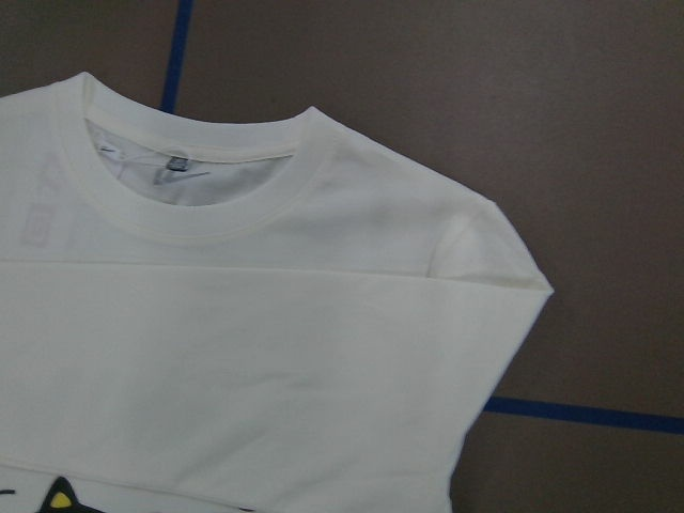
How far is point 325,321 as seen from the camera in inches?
12.66

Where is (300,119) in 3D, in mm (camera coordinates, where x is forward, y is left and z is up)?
(342, 29, 94)

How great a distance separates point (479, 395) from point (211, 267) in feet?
0.64

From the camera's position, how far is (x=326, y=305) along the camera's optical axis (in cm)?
32.4

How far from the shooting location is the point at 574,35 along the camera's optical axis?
0.34m

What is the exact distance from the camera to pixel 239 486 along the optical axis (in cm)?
30.8

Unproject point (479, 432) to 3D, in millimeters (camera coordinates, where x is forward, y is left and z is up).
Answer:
(310, -85, -111)

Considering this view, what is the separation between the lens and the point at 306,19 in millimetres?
351

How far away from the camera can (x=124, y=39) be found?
356mm

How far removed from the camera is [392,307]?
1.059ft

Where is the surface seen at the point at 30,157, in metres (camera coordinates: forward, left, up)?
(0.348, 0.221, 0.069)

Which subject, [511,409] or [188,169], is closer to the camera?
[511,409]

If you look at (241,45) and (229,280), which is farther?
(241,45)

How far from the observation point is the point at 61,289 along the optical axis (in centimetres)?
33.5

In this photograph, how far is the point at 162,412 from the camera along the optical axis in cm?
31.7

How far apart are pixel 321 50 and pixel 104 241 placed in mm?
200

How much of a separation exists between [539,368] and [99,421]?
0.28 metres

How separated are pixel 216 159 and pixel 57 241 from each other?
4.84 inches

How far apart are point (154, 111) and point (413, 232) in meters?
0.20

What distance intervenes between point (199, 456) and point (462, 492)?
0.17 m
